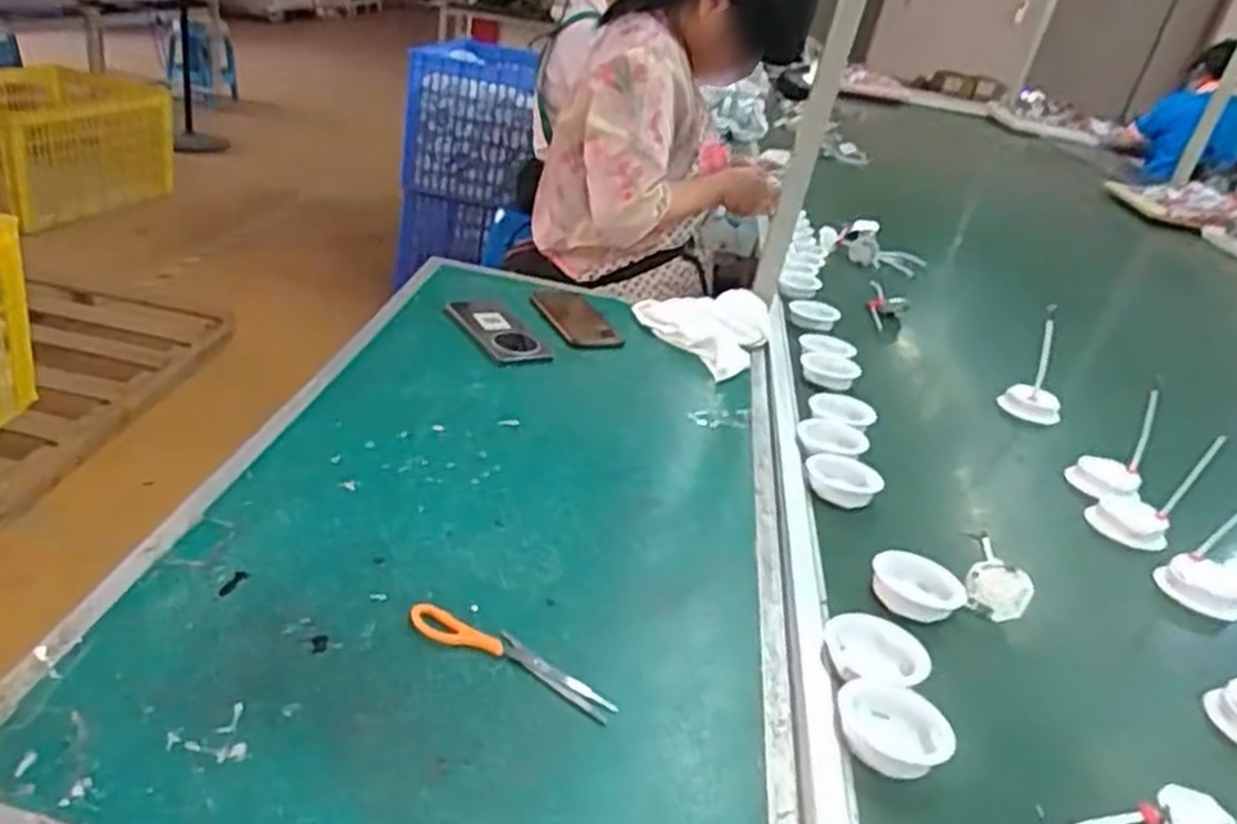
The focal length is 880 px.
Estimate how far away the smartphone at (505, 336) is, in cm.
111.3
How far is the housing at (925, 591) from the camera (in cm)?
72.6
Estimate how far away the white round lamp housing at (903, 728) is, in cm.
59.0
